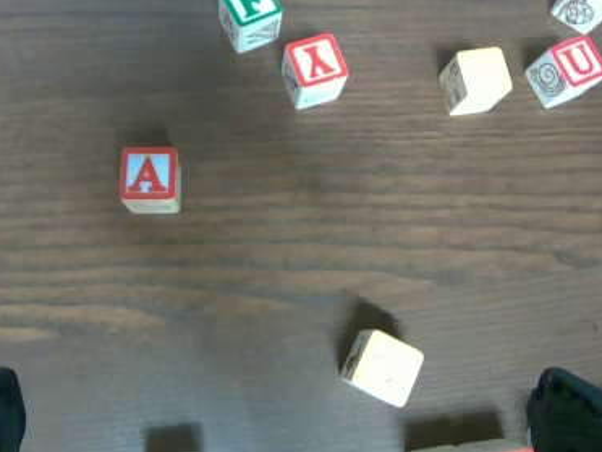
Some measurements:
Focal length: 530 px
[INFO] the pale cube at (474, 81) lateral displacement relative to the gripper: right by 12.2 cm
[INFO] vertical error from the tool axis to the pale cube at (474, 81), wrist view: up by 0.4 cm
[INFO] fingertip-to-block at (385, 360) lateral offset: right by 5.9 cm
